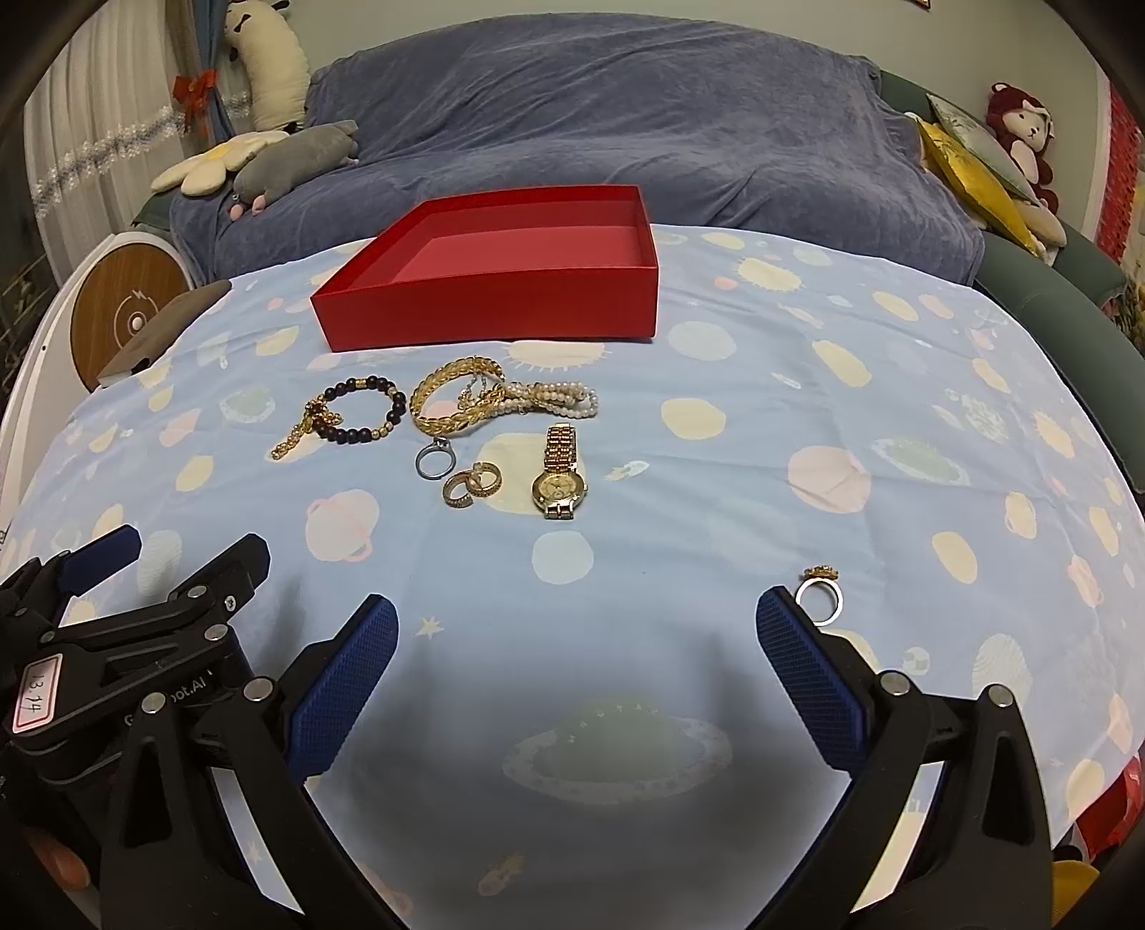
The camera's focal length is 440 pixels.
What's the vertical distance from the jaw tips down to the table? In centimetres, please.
3.5 cm

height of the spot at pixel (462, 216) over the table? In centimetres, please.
2.1 cm

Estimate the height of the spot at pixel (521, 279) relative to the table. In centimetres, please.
4.4 cm

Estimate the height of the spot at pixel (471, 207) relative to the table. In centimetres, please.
3.1 cm

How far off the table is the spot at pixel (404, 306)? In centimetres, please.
3.0 cm

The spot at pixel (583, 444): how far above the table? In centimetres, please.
0.0 cm

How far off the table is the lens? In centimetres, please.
15.6 cm

